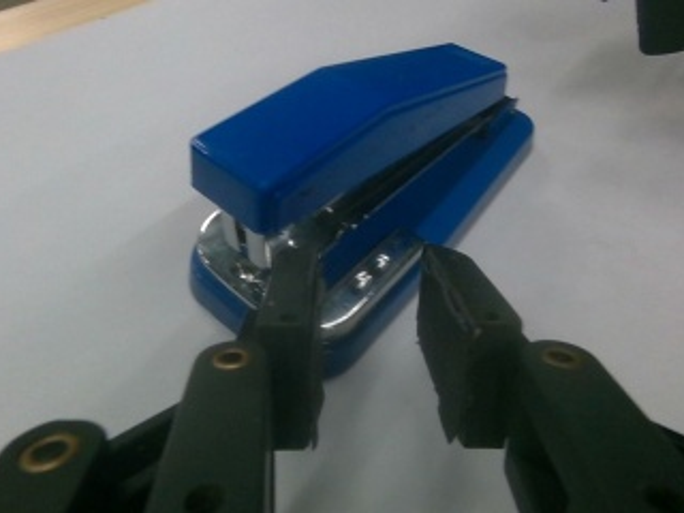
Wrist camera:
Which is farther from the spot the photo was taken from, point [114, 97] or point [501, 283]? Format: JSON
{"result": "point [114, 97]"}
Find the depth of point [646, 242]. [cm] Format: JSON
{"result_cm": 15.6}
Need depth of point [505, 259] from the camera. [cm] Format: JSON
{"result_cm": 14.9}
I'd like to know the distance between point [646, 242] and point [505, 259]. [cm] Format: JSON
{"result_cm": 5.0}
Checking: how far is point [293, 214] from my camera right now? [cm] Format: JSON
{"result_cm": 9.5}
Relative to the camera, is point [580, 133] nearer than point [655, 411]? Format: JSON
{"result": false}
